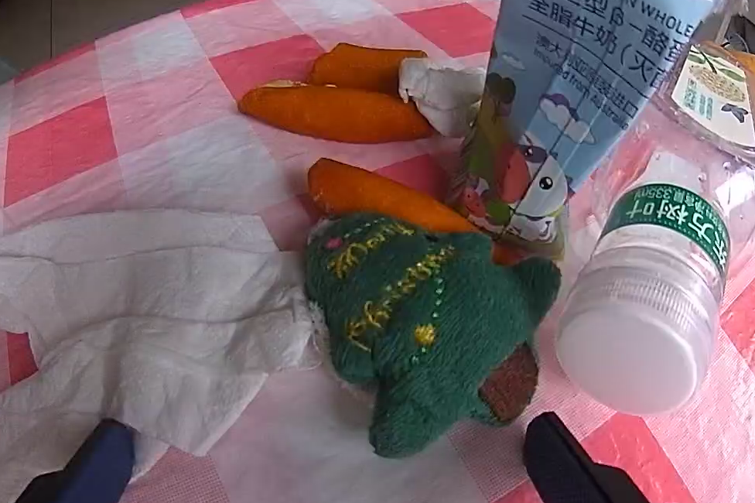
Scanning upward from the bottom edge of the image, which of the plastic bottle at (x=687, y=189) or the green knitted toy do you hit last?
the plastic bottle
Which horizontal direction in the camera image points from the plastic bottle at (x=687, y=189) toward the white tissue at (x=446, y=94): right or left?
left
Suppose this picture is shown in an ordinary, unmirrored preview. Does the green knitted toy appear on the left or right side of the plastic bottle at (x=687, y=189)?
left
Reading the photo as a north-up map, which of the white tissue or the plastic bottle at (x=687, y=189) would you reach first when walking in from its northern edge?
the white tissue
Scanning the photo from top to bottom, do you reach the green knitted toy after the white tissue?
yes
